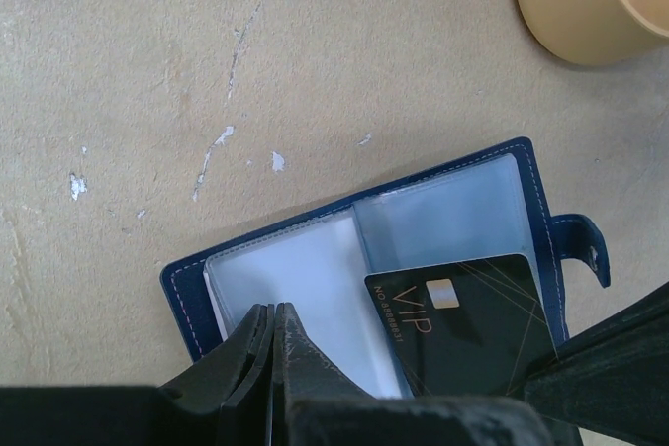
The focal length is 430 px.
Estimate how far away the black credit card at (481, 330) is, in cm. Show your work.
True span ≈ 5.3 cm
Edges: (392, 343), (546, 321)
Span in the image = sqrt((546 - 392)^2 + (343 - 321)^2) = 156 px
Depth = focal length * true span / span in the image = 430 * 5.3 / 156 = 14.6 cm
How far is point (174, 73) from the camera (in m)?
0.150
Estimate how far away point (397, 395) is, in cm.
17.5
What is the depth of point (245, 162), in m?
0.159
